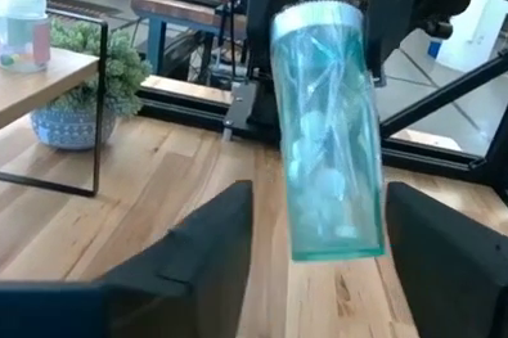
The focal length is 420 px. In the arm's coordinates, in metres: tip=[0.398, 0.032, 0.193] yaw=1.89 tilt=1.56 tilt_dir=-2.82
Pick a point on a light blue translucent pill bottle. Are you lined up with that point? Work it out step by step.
Light blue translucent pill bottle: pixel (324, 133)
Going straight down, the gripper lands at: (328, 202)
Offset right in the picture ≈ -0.005 m
Offset up in the picture ≈ 0.001 m
Picture right, in the arm's axes = (cos(yaw), sin(yaw)) = (cos(1.89), sin(1.89)) = (-0.314, 0.949)
Picture up, in the arm's axes = (-sin(yaw), cos(yaw)) = (-0.949, -0.314)
Move = offset right · picture right + offset up · picture up = -0.005 · (-0.314, 0.949) + 0.001 · (-0.949, -0.314) = (0.001, -0.005) m
Target = tip + move = (0.398, 0.032) + (0.001, -0.005) = (0.399, 0.027) m
Length of the move = √(0.001² + (-0.005)²) = 0.005 m
Lined up (within 0.02 m)? 0.005 < 0.02, so yes
